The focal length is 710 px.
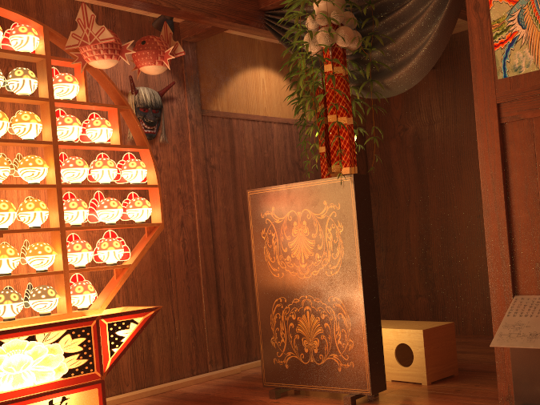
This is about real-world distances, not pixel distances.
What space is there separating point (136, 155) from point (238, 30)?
1.07 meters

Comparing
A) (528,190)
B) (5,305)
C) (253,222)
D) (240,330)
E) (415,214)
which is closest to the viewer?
(528,190)

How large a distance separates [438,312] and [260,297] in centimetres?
233

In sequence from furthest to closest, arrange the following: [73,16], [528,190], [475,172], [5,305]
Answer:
[475,172], [73,16], [5,305], [528,190]

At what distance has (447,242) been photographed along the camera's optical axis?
5925 millimetres

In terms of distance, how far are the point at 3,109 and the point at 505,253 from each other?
2.92 metres

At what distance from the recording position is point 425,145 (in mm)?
6078

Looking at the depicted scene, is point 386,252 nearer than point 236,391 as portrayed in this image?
No

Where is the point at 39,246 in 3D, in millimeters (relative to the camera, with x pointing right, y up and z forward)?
(-1140, -225, 3678)

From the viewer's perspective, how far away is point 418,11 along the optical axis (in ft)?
12.6

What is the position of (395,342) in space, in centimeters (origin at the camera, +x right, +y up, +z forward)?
(76, -86, 423)

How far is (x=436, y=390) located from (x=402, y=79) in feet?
5.77

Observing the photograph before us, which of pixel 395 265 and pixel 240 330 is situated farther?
pixel 395 265

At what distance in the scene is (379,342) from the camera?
3829 mm

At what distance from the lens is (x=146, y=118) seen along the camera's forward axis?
4.86 metres

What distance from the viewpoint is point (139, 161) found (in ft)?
13.5

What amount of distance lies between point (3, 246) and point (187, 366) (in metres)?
1.80

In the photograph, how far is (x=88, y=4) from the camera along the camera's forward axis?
473cm

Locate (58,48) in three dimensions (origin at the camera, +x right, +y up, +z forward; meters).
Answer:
(-1.28, 0.94, 4.56)

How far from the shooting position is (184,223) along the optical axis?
5.06 m

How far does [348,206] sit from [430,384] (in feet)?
3.95

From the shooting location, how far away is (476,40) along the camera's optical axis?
3468 mm

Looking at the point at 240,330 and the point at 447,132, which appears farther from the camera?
the point at 447,132
